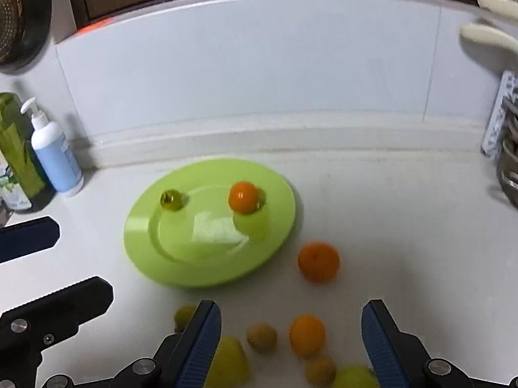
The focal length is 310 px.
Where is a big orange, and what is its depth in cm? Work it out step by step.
Pixel: (319, 262)
Endpoints: (297, 263), (340, 263)
Span in pixels = 340 - 297 = 43 px
Physical span ≈ 4.2 cm
Distance from the camera = focal length · physical span / span in pixels = 310 · 4.2 / 43 = 30.3 cm
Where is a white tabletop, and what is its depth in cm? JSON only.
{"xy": [413, 238], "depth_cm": 36.1}
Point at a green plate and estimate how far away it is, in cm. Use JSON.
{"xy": [164, 248], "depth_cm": 35.6}
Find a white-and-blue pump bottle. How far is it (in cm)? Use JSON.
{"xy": [56, 156], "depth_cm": 39.2}
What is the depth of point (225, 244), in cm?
35.9
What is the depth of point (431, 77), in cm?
41.2
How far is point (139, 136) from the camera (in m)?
0.476
